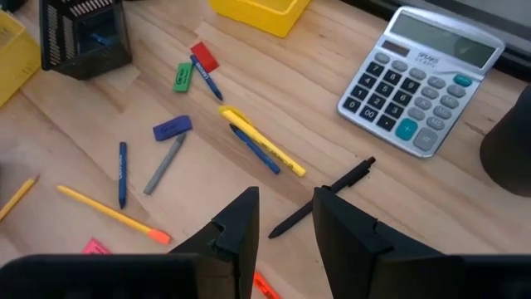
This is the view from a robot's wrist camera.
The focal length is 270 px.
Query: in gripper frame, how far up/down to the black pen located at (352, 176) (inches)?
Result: down 2.9
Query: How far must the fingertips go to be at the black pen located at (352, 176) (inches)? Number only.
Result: 8.1
